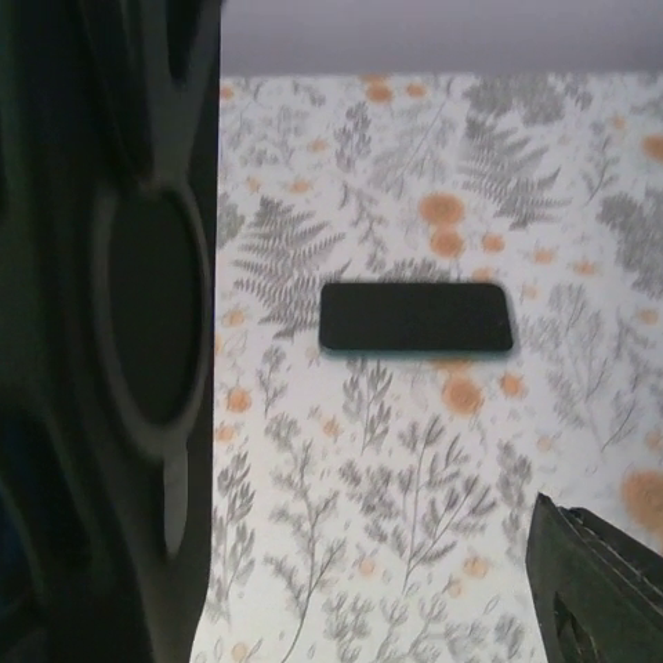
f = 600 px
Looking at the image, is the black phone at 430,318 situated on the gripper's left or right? right
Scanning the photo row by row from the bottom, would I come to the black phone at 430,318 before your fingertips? no
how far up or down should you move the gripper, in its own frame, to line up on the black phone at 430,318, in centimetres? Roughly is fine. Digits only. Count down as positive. 11
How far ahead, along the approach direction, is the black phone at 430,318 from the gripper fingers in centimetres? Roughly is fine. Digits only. 35
